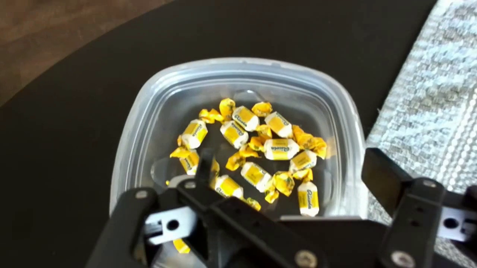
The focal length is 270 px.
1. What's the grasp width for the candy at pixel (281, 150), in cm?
1.8
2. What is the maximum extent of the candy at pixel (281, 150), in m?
0.030
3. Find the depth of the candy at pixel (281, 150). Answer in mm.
220
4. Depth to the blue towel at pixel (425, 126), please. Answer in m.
0.211
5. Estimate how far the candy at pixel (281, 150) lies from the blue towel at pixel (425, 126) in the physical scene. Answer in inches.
4.4
